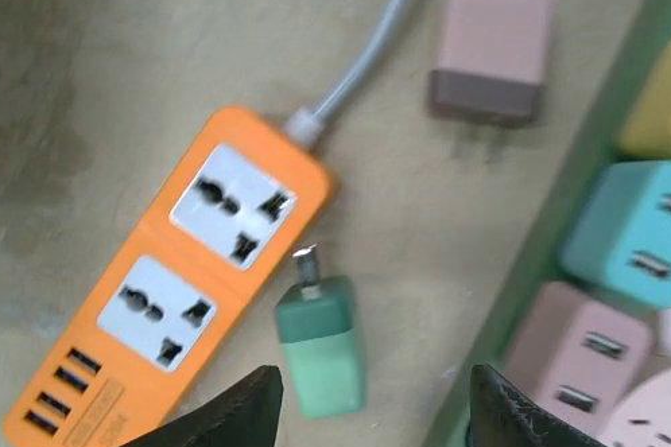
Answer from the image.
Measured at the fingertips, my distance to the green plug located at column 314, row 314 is five centimetres.
